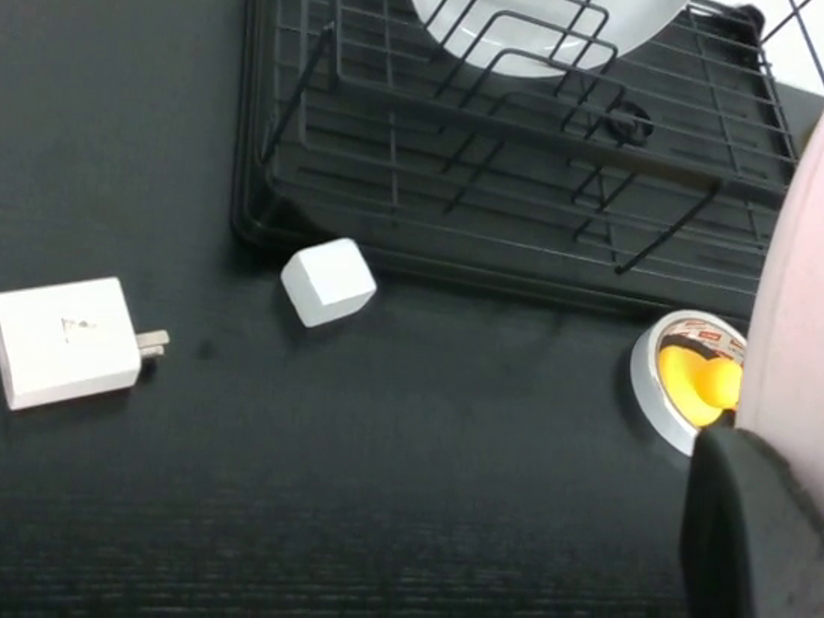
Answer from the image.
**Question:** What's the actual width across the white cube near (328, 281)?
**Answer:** 1.8 inches

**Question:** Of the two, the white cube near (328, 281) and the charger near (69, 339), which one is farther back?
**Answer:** The white cube

